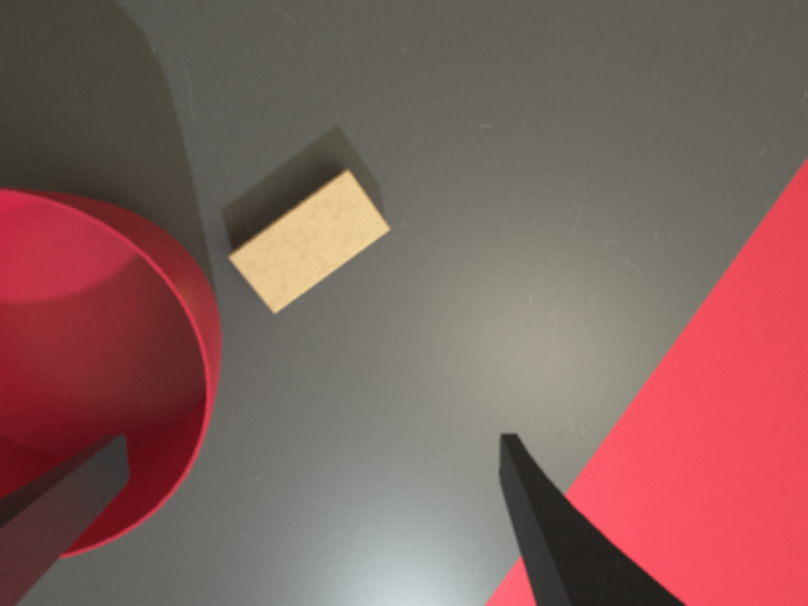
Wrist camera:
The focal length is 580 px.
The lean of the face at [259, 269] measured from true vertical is 90 degrees.
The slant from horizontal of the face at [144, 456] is 82 degrees.
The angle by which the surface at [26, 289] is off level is 0 degrees.
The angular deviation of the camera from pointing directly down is 16 degrees.
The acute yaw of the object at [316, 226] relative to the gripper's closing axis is 35 degrees.
